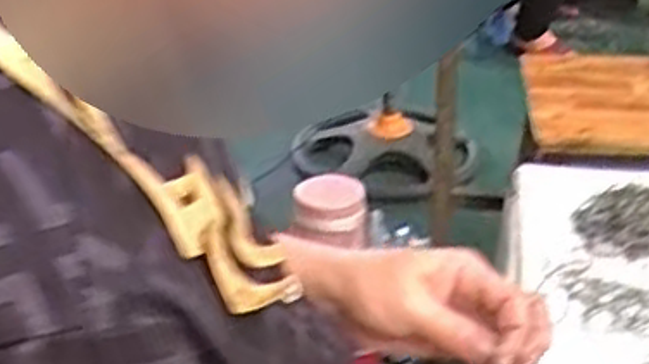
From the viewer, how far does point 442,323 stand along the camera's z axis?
0.55 meters

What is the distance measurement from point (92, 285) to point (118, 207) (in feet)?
0.09

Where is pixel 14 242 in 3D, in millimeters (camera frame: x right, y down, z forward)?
(-72, 14, 239)

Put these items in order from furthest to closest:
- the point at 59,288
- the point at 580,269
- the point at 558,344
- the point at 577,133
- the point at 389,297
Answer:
1. the point at 577,133
2. the point at 580,269
3. the point at 558,344
4. the point at 389,297
5. the point at 59,288

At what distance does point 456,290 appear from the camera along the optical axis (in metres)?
0.58

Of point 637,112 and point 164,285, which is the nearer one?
point 164,285

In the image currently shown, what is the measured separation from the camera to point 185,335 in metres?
0.26

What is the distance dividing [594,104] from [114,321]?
4.587 feet

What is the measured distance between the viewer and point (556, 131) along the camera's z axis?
4.814ft

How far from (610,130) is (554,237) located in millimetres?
698

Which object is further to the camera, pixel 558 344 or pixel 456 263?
pixel 558 344

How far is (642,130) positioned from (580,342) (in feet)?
2.79

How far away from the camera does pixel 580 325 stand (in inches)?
29.20

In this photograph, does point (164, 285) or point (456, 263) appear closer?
point (164, 285)

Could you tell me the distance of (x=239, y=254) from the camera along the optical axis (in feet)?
1.30

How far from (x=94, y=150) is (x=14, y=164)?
0.080 ft

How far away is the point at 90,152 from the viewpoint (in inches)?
10.60

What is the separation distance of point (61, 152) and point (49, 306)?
0.04 meters

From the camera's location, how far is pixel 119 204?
261 millimetres

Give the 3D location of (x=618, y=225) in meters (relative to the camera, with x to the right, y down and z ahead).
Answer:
(0.246, 0.036, 0.839)

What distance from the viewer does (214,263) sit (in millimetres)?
378

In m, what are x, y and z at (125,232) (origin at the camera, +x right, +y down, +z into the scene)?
(-0.049, 0.012, 0.255)

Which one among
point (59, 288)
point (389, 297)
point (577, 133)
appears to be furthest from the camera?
point (577, 133)
